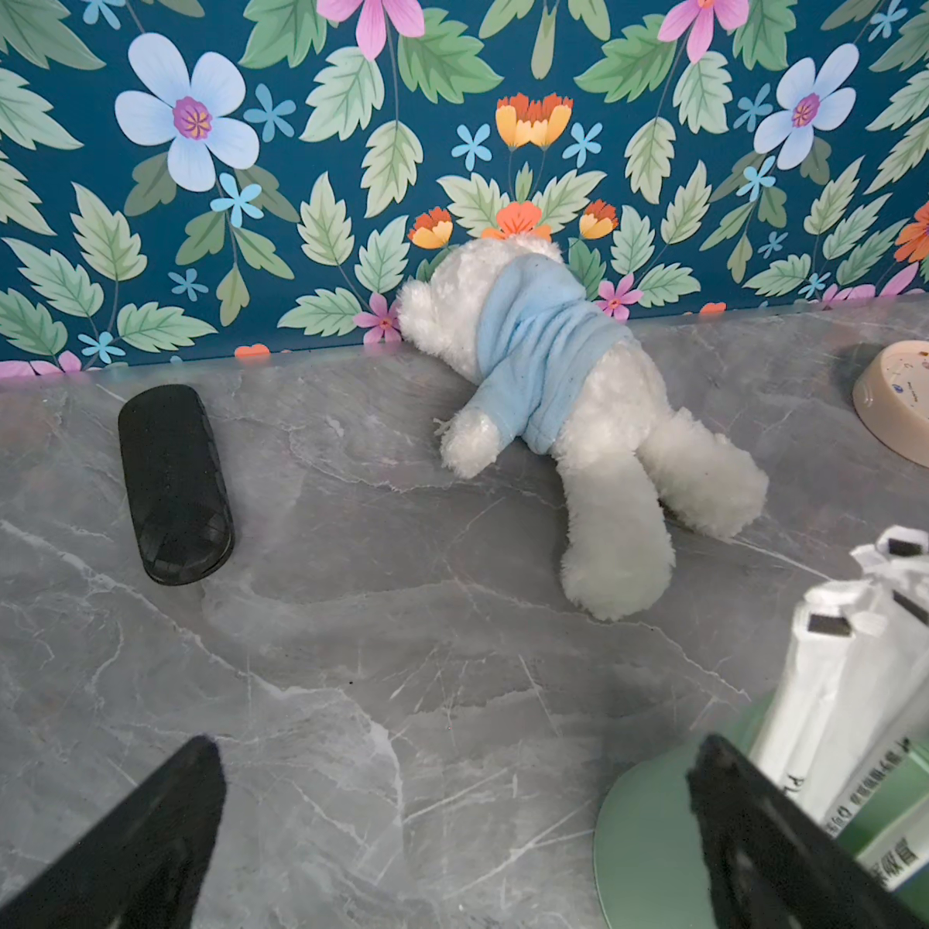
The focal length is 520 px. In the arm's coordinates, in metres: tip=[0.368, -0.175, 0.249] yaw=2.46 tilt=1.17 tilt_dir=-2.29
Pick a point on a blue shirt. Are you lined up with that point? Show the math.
Blue shirt: at (545, 334)
Where the gripper would land if lowered vertically: (428, 873)
Offset right in the image ≈ 0.065 m
Offset up in the image ≈ 0.283 m
Image right, in the arm's axes = (cos(yaw), sin(yaw)) = (cos(2.46), sin(2.46)) = (-0.777, 0.630)
Image up, in the arm's axes = (-sin(yaw), cos(yaw)) = (-0.630, -0.777)
Move = offset right × image right + offset up × image up = 0.065 × (-0.777, 0.630) + 0.283 × (-0.630, -0.777) = (-0.229, -0.179) m
Target = tip + move = (0.368, -0.175) + (-0.229, -0.179) = (0.139, -0.354) m
Distance to move = √((-0.229)² + (-0.179)²) = 0.291 m
Lined up (within 0.02 m)? 0.291 ≥ 0.02, so no
